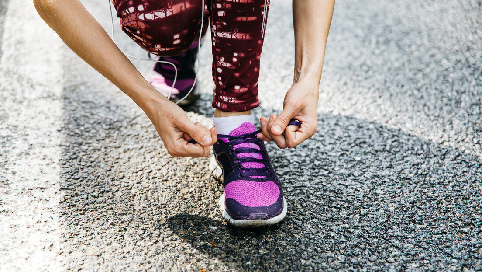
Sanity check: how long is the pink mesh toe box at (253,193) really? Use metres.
0.091 m

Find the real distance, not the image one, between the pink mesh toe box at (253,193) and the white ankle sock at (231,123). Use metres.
0.132 m

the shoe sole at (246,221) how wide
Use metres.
0.099 m

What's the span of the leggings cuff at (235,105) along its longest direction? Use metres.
0.080 m

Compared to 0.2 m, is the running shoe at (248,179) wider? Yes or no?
no

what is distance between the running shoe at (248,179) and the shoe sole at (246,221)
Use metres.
0.080 m

